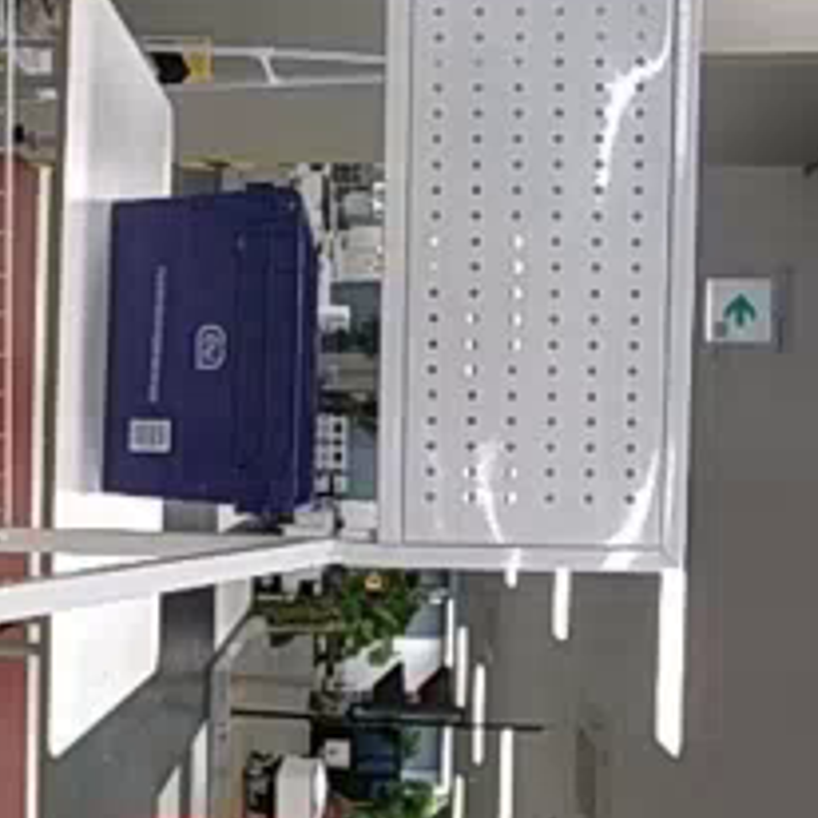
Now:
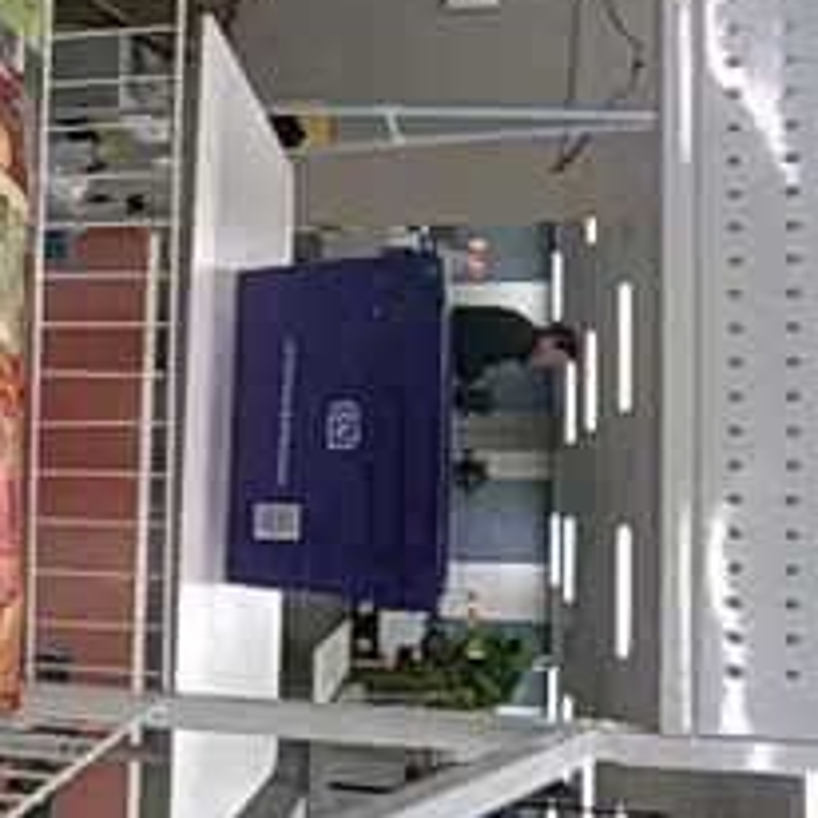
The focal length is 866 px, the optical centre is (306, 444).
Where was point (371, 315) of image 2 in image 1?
[235, 246]
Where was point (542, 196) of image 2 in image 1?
hidden
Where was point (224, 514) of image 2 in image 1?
[100, 430]
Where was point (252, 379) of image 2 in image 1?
[126, 304]
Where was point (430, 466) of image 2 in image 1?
[288, 384]
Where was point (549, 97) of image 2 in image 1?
hidden
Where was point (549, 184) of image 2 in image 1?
hidden
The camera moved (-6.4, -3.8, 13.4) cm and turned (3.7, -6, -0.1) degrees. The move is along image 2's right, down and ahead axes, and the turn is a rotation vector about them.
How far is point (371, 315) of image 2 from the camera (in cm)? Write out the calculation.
In image 1: (235, 246)
Lens distortion: small
With the camera's turn undone = (235, 246) rotated by (-3.7, 6, 0.1) degrees = (326, 305)
Parallax in x = 326 - 371 = -45 px
Pixels from centre = 326 - 306 = 20 px
Depth = (focal length · move right - pixels from centre · move ahead) / parallax = (866 · (-6.4) - 20 · 13.4) / (-45) = (-5542.4 - 268) / (-45) = -5810.4 / (-45) = 129.1 cm
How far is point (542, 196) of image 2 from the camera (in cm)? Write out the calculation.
In image 1: hidden, so can't triangulate
Depth by eye ≈ 245.6 cm
